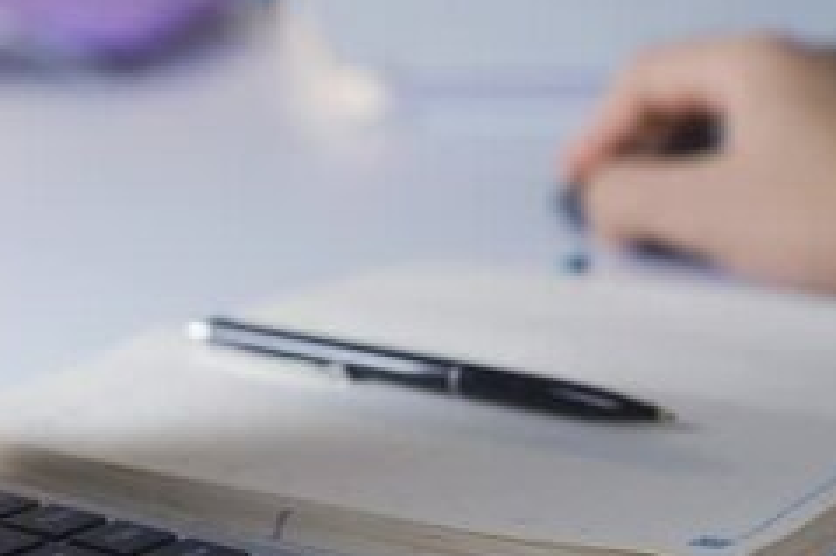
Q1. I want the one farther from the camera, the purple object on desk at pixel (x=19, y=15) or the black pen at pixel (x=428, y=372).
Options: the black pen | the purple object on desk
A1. the purple object on desk

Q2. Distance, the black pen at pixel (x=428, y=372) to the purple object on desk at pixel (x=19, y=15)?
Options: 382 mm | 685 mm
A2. 685 mm

